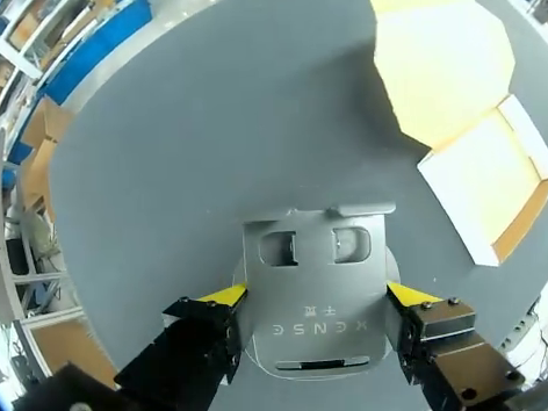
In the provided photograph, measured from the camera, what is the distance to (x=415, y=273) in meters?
0.221

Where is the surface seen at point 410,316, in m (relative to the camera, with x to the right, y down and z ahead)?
(0.047, 0.041, 0.071)

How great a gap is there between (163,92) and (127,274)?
0.815 ft

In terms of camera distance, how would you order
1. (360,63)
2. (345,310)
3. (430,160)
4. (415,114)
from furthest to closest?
1. (360,63)
2. (430,160)
3. (415,114)
4. (345,310)

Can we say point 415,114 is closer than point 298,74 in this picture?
Yes

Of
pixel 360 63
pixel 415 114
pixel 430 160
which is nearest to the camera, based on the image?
pixel 415 114

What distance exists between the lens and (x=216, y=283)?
25.1cm

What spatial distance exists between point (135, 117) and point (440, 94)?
38.3 cm

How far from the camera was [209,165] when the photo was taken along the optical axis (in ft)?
0.882

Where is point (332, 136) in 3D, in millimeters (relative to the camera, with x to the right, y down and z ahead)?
(62, -75, 252)

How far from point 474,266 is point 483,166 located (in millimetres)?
128

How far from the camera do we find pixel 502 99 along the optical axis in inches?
7.68

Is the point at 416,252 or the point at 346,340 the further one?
the point at 416,252

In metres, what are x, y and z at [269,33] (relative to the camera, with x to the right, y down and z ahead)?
(-0.017, -0.244, 0.286)

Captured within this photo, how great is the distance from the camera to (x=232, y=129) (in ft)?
0.888

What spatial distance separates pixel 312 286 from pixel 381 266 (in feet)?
0.105

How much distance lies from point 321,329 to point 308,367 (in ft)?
0.086

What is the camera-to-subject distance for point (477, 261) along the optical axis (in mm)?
200

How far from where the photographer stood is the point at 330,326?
0.101 meters

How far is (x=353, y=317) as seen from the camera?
100 mm

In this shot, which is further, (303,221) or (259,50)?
(259,50)

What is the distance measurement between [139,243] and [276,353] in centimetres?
23.9

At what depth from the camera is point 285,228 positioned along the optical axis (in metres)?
0.105
